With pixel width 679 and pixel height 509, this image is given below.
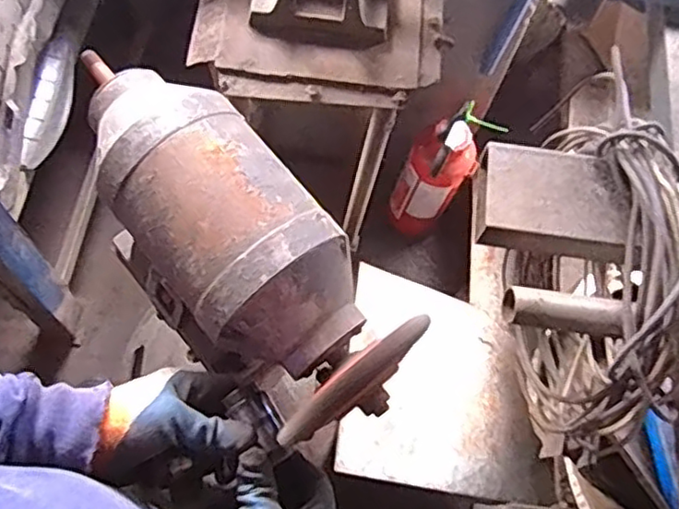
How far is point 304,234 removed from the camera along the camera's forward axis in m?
0.443

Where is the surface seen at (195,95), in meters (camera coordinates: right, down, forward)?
(-0.107, -0.117, 0.475)

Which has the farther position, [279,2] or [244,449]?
[279,2]

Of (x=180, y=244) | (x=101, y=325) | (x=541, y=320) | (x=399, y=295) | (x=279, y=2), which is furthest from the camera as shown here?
(x=101, y=325)

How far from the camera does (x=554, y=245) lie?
0.694 meters

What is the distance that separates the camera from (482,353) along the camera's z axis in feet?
4.722

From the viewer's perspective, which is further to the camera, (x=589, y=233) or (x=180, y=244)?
(x=589, y=233)

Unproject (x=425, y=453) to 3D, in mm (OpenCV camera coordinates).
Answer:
(168, 392, 1307)

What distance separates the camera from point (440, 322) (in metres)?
1.406

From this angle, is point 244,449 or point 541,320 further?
point 541,320

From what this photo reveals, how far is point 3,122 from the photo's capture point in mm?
1151

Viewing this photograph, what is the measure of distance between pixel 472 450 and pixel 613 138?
0.851 meters

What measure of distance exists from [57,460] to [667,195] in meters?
0.583

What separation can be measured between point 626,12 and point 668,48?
2.639 ft

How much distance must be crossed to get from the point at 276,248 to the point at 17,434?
0.207 meters

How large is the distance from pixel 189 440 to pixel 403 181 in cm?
109.4

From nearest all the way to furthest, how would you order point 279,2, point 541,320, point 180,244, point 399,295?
point 180,244
point 541,320
point 279,2
point 399,295

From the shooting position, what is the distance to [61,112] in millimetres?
1366

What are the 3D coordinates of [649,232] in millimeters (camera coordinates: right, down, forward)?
(297, -21, 645)

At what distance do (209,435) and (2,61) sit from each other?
103.3 centimetres

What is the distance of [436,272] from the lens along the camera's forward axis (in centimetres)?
160.7

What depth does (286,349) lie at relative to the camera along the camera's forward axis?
1.485 feet

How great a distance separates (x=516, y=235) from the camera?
2.196 feet
